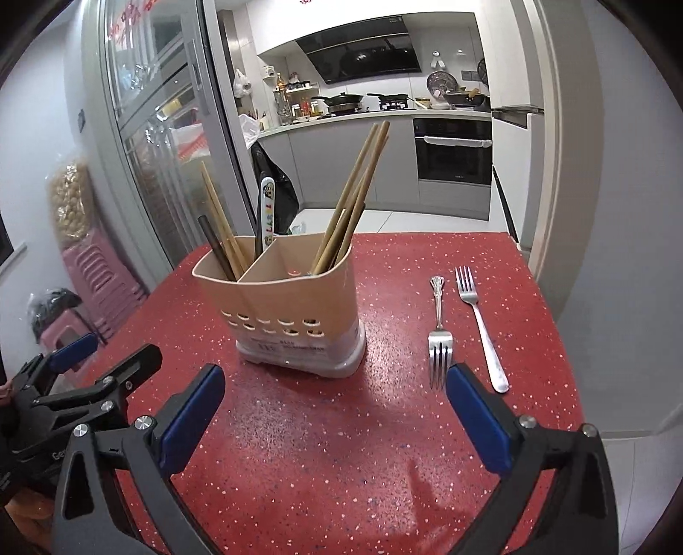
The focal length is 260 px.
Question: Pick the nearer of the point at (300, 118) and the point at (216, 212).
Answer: point at (216, 212)

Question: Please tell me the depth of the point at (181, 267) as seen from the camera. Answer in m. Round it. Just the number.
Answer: 0.58

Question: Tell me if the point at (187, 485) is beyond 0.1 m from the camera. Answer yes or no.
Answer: Yes.

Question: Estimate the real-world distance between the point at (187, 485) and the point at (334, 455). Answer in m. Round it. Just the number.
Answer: 0.16

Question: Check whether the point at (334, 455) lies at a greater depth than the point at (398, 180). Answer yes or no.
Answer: No.

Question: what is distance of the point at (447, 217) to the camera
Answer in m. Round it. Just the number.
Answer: 1.76

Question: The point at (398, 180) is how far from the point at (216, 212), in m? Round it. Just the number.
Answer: 1.78

